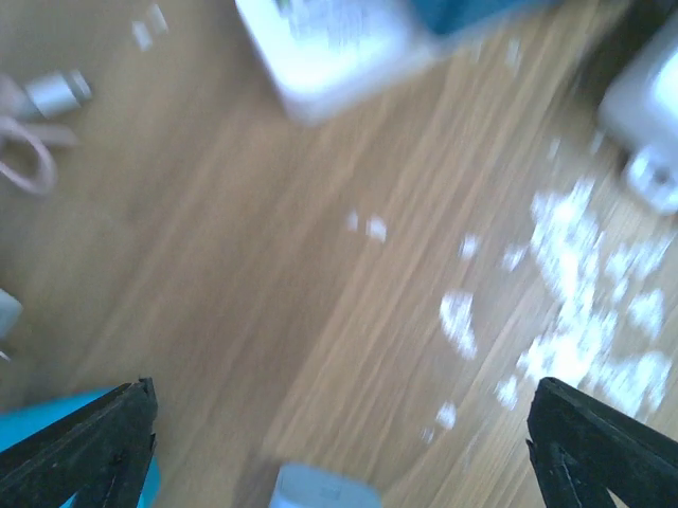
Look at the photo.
What distance is there between the point at column 624, row 26 and the point at column 336, row 434?
A: 321 millimetres
B: 207 millimetres

B

Along the viewing direction, how far away is the point at column 319, row 234?
A: 172 millimetres
B: 82 millimetres

A

How far from the camera would you say the point at column 301, row 314 is?
A: 111 millimetres
B: 71 millimetres
C: 173 millimetres
D: 46 millimetres

C

What is the true 3D distance from the point at column 584, row 256 to the point at column 495, row 312?
A: 44 millimetres
B: 63 millimetres

A

